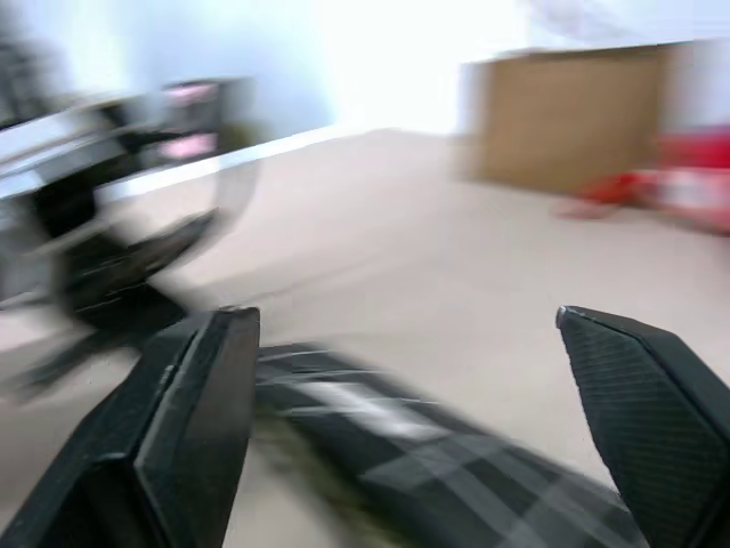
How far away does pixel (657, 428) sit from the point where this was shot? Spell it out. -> three inches
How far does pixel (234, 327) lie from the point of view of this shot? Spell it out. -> three inches
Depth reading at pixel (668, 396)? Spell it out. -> three inches
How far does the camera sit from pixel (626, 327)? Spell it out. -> three inches
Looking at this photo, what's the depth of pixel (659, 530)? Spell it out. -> three inches
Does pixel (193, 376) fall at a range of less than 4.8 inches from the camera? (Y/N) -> Y
